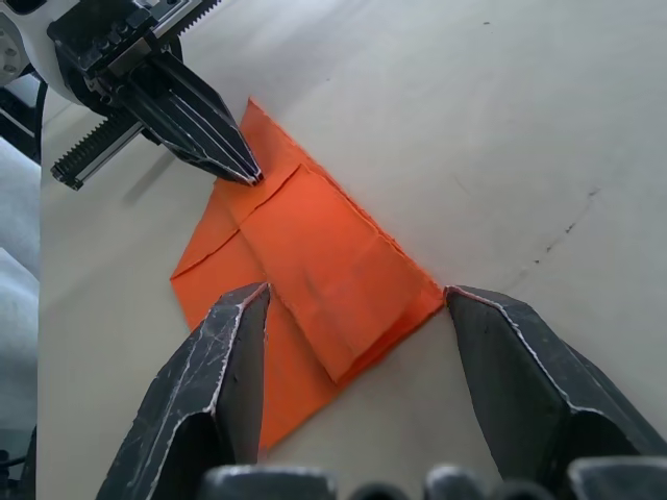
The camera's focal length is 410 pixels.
Work out whether the paper at (313,245) or the spot at (354,361) is the more distant one.
Options: the paper at (313,245) | the spot at (354,361)
Answer:
the paper at (313,245)
Work out whether the spot at (315,336) or the spot at (260,39) is the more distant one.
Options: the spot at (260,39) | the spot at (315,336)
Answer:
the spot at (260,39)
Work out whether the spot at (149,258) or the spot at (260,60) is the more distant one.
Options: the spot at (149,258) | the spot at (260,60)
Answer:
the spot at (260,60)
Work out whether the spot at (267,258) or the spot at (546,332) is the more distant one.
Options: the spot at (546,332) | the spot at (267,258)
Answer:
the spot at (267,258)
